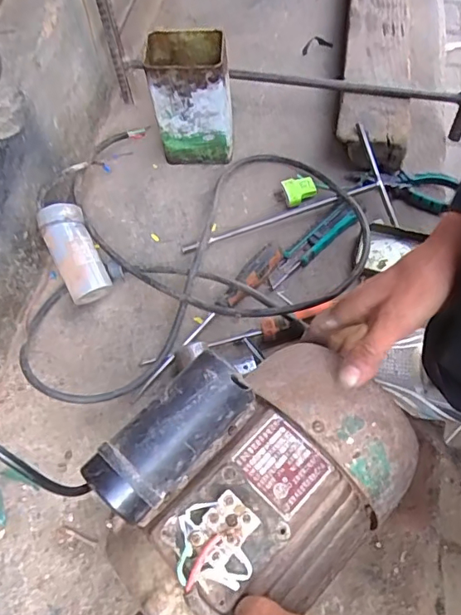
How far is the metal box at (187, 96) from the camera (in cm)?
68.4
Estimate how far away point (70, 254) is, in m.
0.582
